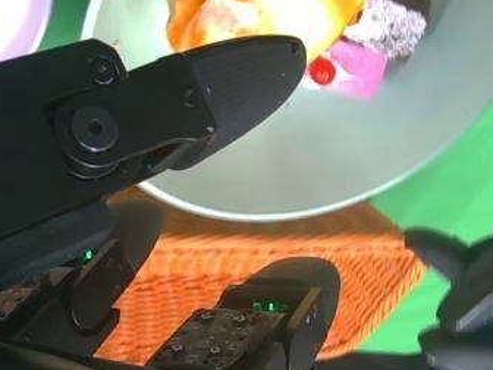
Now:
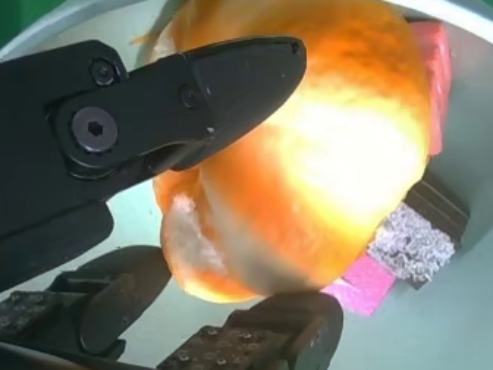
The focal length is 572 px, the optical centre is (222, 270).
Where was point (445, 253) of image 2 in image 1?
[420, 27]
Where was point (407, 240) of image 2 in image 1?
[391, 25]
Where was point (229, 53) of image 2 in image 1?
on the gripper
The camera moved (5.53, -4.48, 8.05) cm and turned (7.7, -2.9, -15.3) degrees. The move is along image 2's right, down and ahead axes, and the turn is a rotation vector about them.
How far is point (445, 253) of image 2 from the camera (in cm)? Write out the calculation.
Same point in image 1: (420, 27)
Lens distortion: small
Without the rotation = (420, 27) rotated by (-7.7, 2.9, 15.3) degrees = (490, 171)
Parallax in y = 171 - 253 = -82 px
Pixels from centre = 171 - 270 = -99 px
Depth = (focal length × move down - pixels from centre × move ahead) / parallax = (572 × (-4.48) - (-99) × 8.05) / (-82) = (-2562.56 - (-796.95)) / (-82) = -1765.61 / (-82) = 21.5 cm
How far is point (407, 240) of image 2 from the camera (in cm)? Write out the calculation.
Same point in image 1: (391, 25)
Lens distortion: small
Without the rotation = (391, 25) rotated by (-7.7, 2.9, 15.3) degrees = (463, 162)
Parallax in y = 162 - 240 = -78 px
Pixels from centre = 162 - 270 = -108 px
Depth = (focal length × move down - pixels from centre × move ahead) / parallax = (572 × (-4.48) - (-108) × 8.05) / (-78) = (-2562.56 - (-869.4)) / (-78) = -1693.16 / (-78) = 21.7 cm
